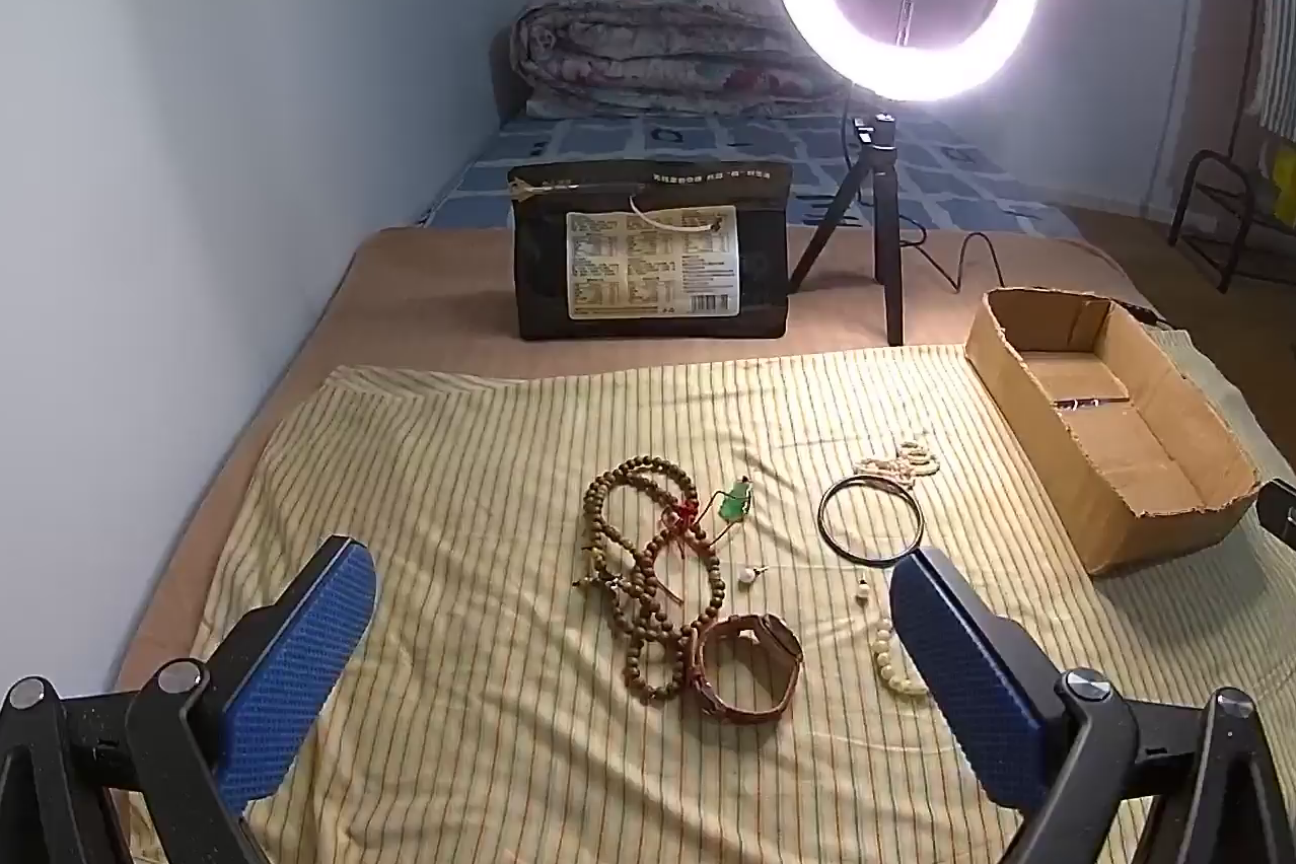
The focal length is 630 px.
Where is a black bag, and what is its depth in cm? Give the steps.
Position in the image: (626, 248)
Edge pixels: (515, 250), (786, 248)
Size in pixels = sqrt((786 - 515)^2 + (250 - 248)^2) = 271 px
Actual size: about 23.2 cm
Distance = focal length * actual size / size in pixels = 630 * 23.2 / 271 = 53.9 cm
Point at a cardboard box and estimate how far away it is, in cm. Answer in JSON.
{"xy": [1144, 473], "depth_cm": 36.0}
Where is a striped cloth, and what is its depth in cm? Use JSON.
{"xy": [480, 784], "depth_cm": 24.4}
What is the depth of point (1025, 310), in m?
0.472
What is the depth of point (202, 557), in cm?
34.0
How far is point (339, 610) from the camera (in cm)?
9.0
